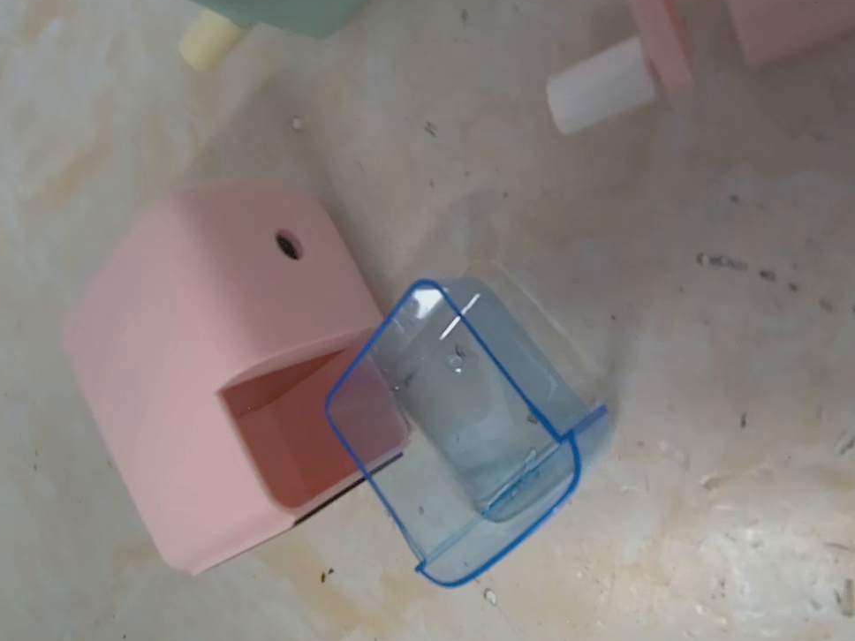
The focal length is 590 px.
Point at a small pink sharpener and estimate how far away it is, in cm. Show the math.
Pixel: (224, 318)
Edge pixels: (153, 204), (309, 510)
Apparent span = sqrt((309 - 153)**2 + (510 - 204)**2) = 343 px
True span ~ 7.4 cm
Distance = focal length * true span / apparent span = 590 * 7.4 / 343 = 12.7 cm
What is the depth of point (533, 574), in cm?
16.8
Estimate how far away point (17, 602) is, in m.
0.314
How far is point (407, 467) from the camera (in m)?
0.180
